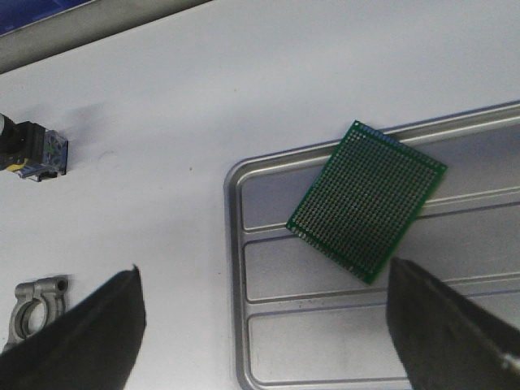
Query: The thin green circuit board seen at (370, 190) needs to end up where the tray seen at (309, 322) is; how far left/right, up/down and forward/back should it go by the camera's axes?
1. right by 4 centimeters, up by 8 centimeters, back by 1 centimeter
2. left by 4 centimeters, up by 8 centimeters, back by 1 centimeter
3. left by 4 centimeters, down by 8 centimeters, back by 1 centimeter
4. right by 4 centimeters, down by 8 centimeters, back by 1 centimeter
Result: 3.
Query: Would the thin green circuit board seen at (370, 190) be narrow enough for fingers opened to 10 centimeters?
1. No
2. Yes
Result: 2.
